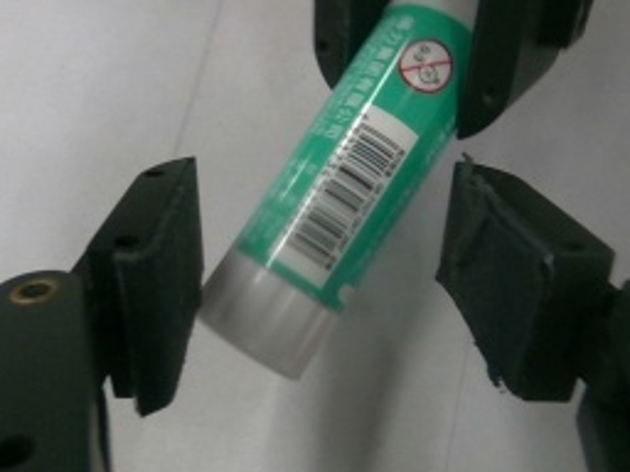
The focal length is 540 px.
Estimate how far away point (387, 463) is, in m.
0.126
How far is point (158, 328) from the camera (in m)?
0.079
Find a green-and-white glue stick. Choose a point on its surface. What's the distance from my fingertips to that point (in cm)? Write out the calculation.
Where the fingertips would meet: at (311, 230), depth ≈ 10.8 cm
Green-and-white glue stick: at (286, 279), depth ≈ 9.2 cm
Ahead = object depth − fingertip depth = 9.2 − 10.8 = -1.6 cm
Right of the fingertips ≈ -0.5 cm
Down from the fingertips ≈ 0.9 cm
Total distance = √(ahead² + right² + down²) = √((-1.6)² + (-0.5)² + 0.9²) = 1.9 cm
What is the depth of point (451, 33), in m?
0.094
